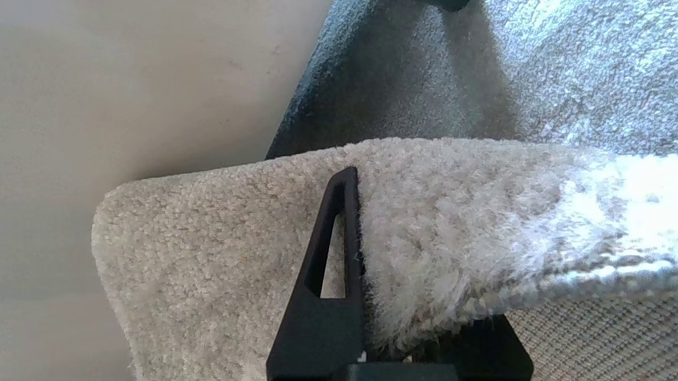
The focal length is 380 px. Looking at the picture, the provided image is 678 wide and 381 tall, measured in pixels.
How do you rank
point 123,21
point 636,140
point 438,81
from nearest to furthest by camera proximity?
point 123,21
point 636,140
point 438,81

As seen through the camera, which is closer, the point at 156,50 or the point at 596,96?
the point at 156,50

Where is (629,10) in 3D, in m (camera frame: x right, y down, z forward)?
(0.226, -0.140, 0.281)

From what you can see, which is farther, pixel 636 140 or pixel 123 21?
pixel 636 140

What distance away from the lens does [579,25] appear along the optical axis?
11.98 inches

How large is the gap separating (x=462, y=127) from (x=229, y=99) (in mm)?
231

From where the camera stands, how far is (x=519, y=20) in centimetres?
33.8

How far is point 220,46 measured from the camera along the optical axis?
209mm

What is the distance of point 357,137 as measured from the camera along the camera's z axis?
457mm

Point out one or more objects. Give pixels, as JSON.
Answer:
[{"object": "paler woven backing", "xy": [615, 339]}]

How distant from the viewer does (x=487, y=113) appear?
1.153ft

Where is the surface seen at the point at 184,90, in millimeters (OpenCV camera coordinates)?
(-88, -57, 217)

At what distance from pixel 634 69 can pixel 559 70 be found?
0.174 ft

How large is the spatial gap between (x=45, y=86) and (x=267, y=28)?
0.371 ft

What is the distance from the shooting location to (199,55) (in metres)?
0.207

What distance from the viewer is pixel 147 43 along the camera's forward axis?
18.9 centimetres

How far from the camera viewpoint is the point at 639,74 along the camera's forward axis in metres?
0.276

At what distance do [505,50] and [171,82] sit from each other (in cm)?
29.4
